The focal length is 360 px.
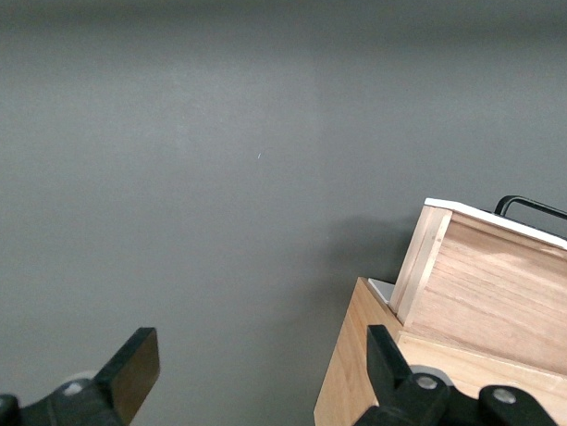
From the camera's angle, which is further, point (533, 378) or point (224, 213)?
point (224, 213)

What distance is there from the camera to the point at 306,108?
0.555 metres

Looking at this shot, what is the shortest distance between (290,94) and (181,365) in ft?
1.583

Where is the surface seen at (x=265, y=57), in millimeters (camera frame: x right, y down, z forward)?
(-27, -236, 544)

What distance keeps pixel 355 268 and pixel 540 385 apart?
0.278m

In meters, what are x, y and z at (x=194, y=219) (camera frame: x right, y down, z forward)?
(-0.142, 0.011, 0.576)

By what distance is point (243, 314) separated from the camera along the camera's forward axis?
0.599m

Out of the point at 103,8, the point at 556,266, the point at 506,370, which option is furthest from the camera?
the point at 103,8

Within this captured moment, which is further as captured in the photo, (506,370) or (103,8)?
(103,8)

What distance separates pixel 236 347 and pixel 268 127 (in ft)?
1.211

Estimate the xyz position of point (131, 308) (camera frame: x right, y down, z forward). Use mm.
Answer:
(-252, 159, 596)

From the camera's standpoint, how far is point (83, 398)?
0.102 m

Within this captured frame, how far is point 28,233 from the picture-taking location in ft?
1.893

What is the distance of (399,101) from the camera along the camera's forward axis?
0.554 metres

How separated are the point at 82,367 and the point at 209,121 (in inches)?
18.41

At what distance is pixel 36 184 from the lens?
566 mm

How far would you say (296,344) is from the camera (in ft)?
1.991

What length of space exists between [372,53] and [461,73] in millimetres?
142

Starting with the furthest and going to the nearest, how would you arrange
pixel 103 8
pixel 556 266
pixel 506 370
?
pixel 103 8 → pixel 556 266 → pixel 506 370

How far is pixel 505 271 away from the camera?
46.1cm

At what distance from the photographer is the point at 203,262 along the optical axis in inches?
23.06

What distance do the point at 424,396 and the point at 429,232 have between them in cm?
35.2

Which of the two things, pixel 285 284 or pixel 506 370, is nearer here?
pixel 506 370
